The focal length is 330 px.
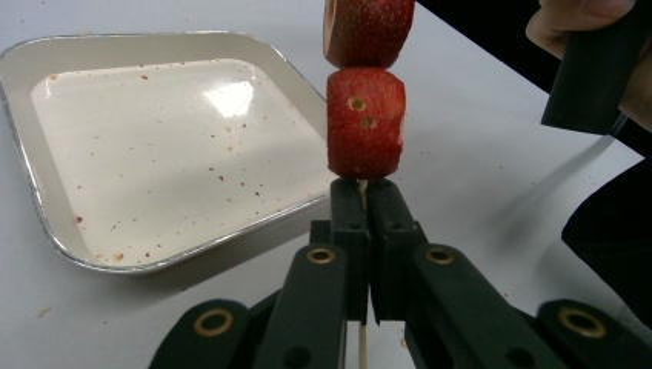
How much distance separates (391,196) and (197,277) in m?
0.091

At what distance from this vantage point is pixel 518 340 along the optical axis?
4.8 centimetres

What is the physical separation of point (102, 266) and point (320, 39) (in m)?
0.269

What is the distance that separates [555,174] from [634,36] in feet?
0.582

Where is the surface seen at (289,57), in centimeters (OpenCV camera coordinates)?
(-3.0, -10.4, 27.3)

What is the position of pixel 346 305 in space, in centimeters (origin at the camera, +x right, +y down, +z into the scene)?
(0.4, 2.3, 6.4)

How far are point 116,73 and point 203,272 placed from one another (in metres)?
0.139

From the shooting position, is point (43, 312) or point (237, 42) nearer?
point (43, 312)

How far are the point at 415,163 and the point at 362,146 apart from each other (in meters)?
0.153

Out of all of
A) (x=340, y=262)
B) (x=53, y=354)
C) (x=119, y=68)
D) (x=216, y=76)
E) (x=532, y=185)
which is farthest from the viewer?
(x=532, y=185)

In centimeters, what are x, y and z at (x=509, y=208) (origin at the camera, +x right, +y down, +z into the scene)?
(12.6, 1.6, 22.9)

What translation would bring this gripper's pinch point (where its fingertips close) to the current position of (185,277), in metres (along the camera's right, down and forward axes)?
(-0.067, 0.030, 0.021)

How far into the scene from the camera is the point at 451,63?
1.211 ft

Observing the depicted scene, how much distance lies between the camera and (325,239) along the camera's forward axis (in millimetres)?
86

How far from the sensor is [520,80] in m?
0.400

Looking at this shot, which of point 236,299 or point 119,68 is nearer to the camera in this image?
point 236,299

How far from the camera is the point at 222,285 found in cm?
13.7

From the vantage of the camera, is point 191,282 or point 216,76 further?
point 216,76

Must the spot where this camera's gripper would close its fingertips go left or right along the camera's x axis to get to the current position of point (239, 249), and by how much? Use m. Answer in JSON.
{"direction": "left", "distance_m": 0.049}

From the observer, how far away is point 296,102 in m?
0.225

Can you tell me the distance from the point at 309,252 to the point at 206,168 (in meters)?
0.115

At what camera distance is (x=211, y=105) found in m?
0.202

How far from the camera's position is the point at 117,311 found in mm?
120

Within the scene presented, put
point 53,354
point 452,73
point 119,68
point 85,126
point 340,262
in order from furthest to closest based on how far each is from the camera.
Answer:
point 452,73 → point 119,68 → point 85,126 → point 53,354 → point 340,262

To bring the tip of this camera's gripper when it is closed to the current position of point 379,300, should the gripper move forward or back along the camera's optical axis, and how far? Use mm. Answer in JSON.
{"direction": "back", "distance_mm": 37}

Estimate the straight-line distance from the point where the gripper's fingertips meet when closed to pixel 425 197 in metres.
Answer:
0.110

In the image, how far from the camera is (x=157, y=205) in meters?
0.148
